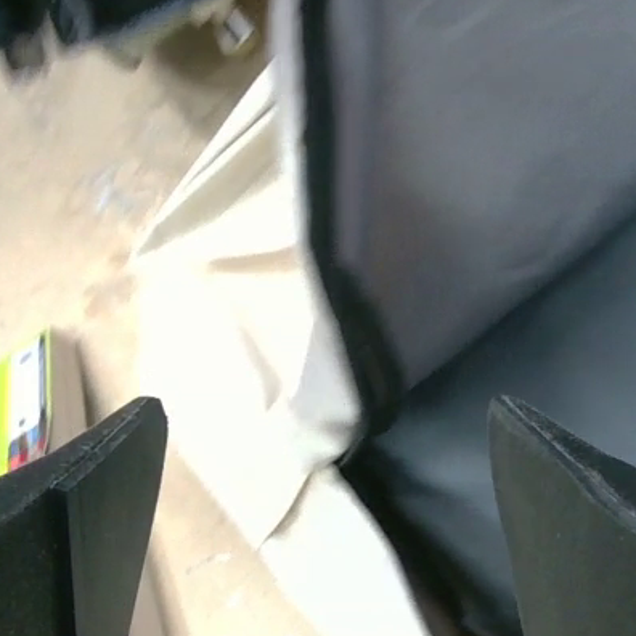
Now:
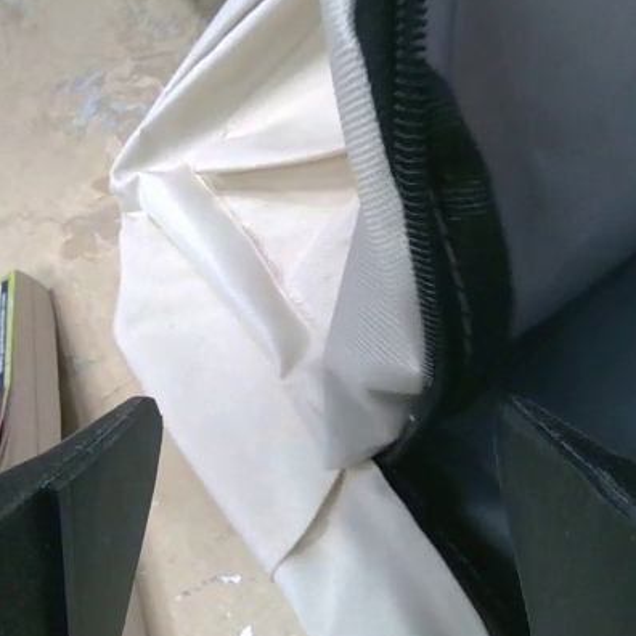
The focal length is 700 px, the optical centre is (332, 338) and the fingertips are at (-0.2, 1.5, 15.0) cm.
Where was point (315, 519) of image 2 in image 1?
[290, 509]
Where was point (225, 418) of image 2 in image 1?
[223, 436]
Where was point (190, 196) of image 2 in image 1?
[193, 275]
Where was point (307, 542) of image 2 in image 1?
[284, 526]
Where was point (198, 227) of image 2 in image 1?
[199, 298]
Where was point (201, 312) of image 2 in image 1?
[203, 358]
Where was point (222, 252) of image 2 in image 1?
[218, 317]
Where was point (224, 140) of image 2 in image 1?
[216, 233]
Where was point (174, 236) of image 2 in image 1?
[181, 304]
